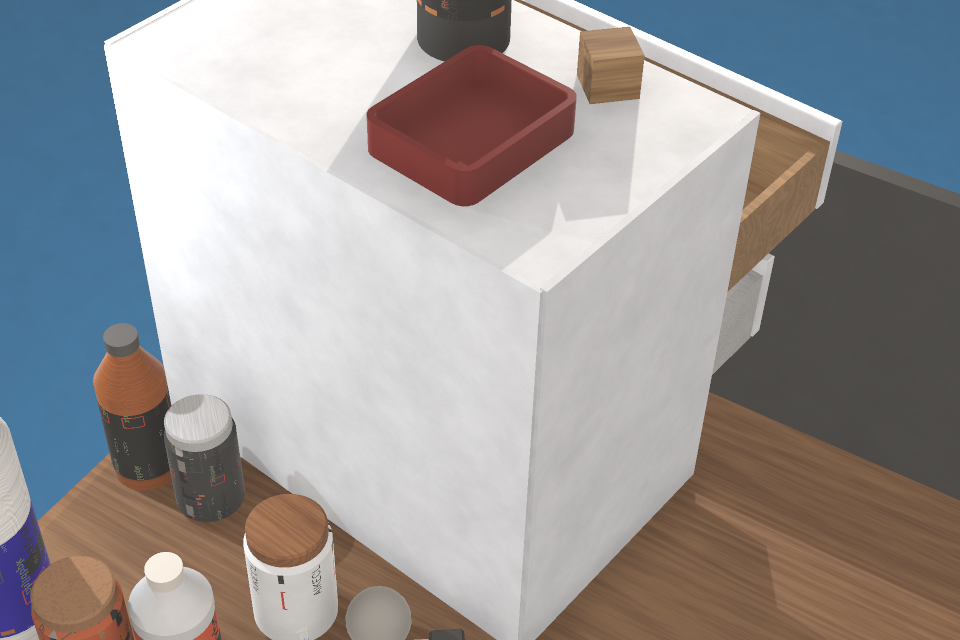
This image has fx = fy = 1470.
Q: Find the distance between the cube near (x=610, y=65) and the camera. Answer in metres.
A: 1.1 m
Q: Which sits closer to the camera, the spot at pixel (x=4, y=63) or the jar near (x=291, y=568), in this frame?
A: the jar near (x=291, y=568)
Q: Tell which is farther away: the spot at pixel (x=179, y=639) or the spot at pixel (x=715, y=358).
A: the spot at pixel (x=715, y=358)
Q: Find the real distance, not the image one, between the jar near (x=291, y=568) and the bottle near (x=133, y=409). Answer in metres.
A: 0.2 m
